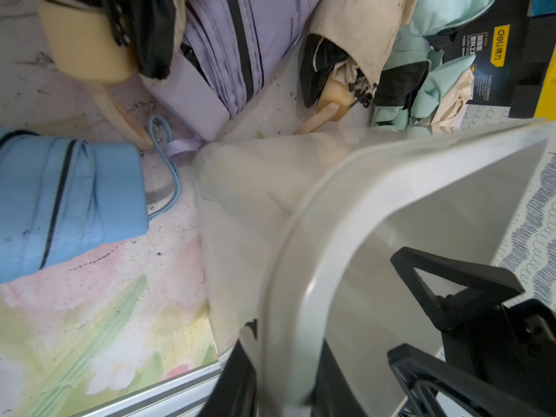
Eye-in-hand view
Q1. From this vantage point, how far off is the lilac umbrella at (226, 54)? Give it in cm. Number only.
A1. 13

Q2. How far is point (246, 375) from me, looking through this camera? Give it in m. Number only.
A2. 0.07

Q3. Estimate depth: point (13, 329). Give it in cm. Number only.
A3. 14

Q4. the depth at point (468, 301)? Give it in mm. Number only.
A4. 168

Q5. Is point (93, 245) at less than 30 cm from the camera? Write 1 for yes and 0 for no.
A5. 1

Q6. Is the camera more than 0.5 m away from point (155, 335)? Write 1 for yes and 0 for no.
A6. 0

